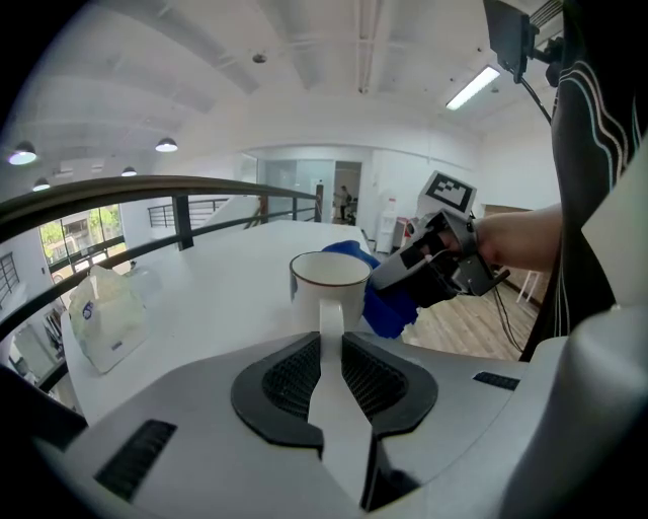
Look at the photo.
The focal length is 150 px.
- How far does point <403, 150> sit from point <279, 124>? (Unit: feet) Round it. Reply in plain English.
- Somewhere around 9ft.
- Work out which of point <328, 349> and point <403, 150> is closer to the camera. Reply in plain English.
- Point <328, 349> sits closer.
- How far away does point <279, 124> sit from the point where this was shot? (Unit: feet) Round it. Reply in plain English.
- Maybe 9ft.
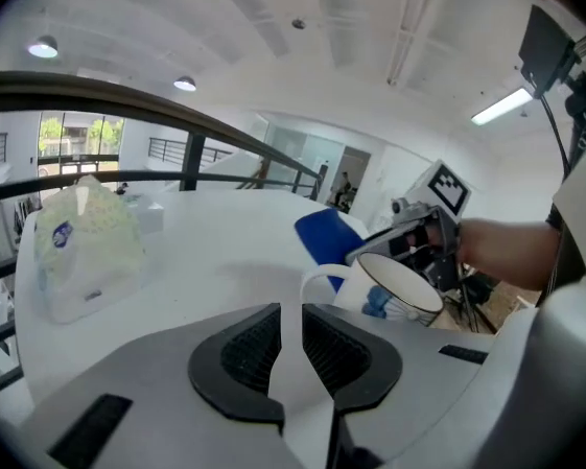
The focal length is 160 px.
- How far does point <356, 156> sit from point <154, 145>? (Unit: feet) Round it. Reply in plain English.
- Somewhere around 20ft.
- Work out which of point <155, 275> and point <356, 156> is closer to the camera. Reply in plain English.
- Point <155, 275> sits closer.
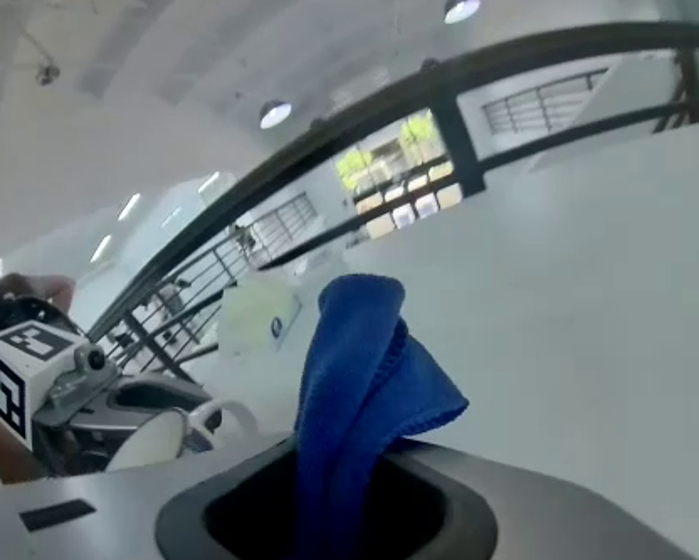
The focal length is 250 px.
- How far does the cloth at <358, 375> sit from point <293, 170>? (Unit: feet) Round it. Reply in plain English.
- Somewhere around 2ft.
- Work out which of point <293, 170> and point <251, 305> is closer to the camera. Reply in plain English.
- Point <251, 305> sits closer.
